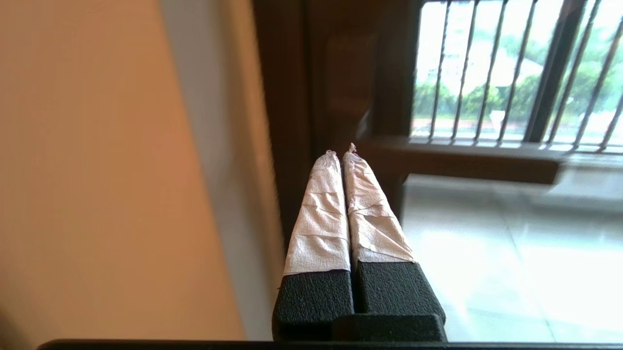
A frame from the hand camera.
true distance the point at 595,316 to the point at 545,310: 0.2 m
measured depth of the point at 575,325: 1.2 m
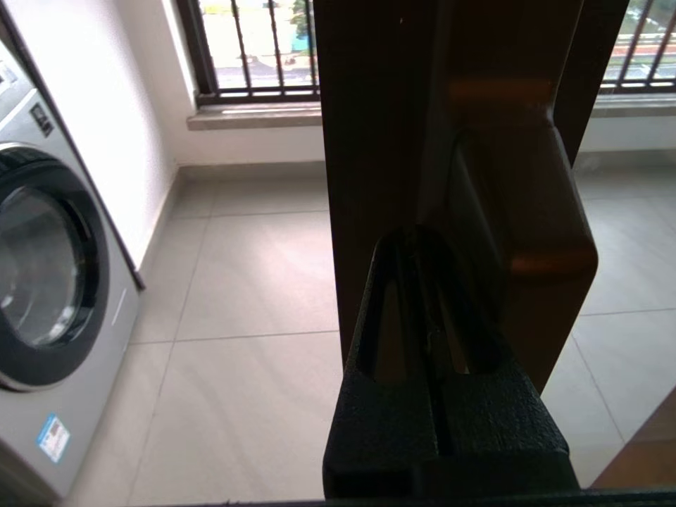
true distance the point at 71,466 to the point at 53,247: 0.5 m
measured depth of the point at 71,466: 1.1 m
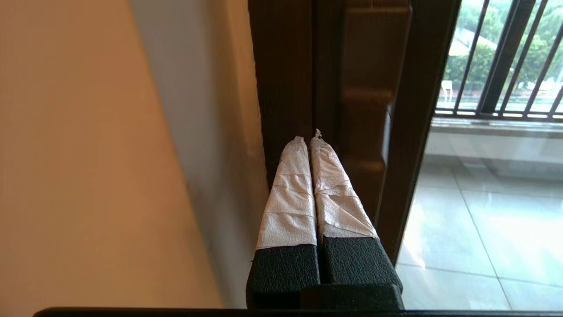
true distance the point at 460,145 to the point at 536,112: 0.5 m
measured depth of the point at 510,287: 1.2 m
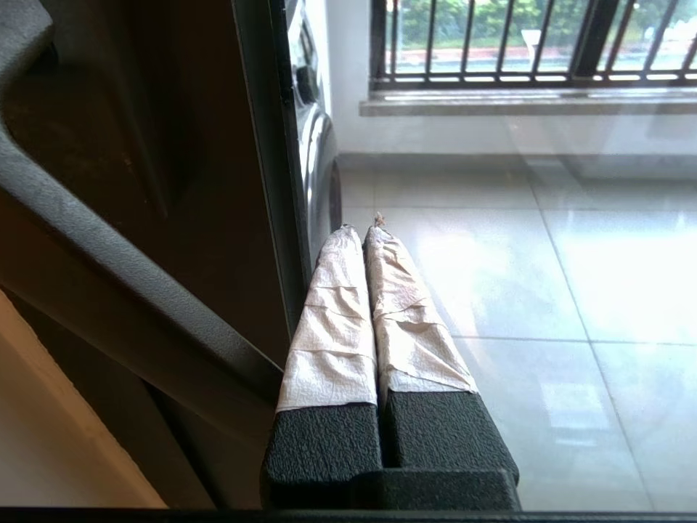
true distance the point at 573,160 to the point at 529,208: 0.4 m
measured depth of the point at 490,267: 1.6 m
